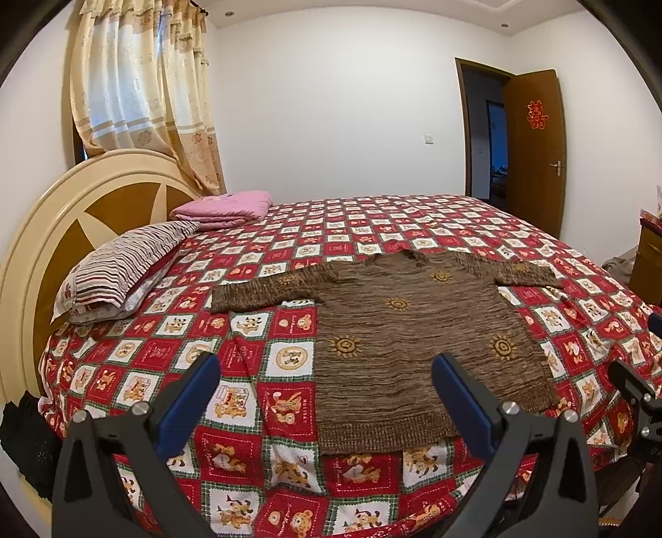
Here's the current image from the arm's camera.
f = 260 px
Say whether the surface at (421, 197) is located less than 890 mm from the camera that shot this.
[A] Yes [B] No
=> B
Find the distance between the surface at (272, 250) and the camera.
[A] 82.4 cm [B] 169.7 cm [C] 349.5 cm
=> A
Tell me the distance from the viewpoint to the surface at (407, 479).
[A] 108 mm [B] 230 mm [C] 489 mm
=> B
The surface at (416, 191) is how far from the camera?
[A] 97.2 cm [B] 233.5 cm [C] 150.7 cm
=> B
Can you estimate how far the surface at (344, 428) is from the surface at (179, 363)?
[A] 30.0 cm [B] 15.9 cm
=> A
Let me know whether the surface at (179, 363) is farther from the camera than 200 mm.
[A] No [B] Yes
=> B
